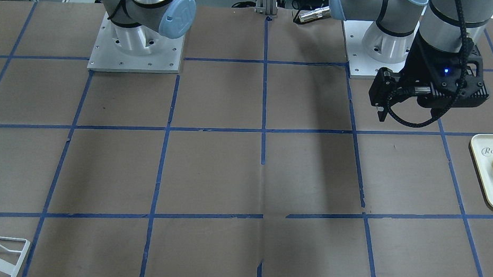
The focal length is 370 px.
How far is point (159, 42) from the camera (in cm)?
107.5
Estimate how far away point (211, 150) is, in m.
0.935
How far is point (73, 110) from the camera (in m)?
0.974
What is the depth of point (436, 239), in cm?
84.3
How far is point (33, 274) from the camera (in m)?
0.766
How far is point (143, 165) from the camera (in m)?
0.903
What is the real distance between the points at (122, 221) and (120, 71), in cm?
45.6
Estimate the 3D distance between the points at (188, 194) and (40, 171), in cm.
35.9
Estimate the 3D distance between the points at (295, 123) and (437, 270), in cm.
49.2
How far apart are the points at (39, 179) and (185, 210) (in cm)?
35.6
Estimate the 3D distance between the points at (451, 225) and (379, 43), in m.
0.546
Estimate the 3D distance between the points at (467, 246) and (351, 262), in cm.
27.1
